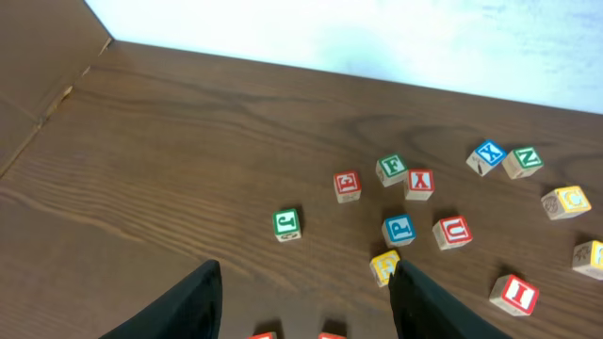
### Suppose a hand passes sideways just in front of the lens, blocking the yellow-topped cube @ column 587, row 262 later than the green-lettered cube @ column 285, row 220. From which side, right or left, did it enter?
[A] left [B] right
A

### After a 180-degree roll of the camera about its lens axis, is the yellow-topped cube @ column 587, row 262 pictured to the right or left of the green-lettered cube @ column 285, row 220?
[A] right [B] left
B

